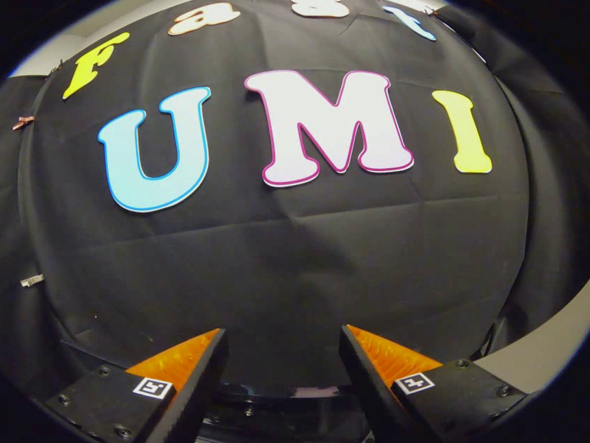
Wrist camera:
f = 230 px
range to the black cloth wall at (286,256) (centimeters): 46.2
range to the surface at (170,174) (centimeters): 42.8
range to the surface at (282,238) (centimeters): 45.9
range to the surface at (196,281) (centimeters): 45.6
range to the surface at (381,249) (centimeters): 47.3
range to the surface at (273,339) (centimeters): 47.9
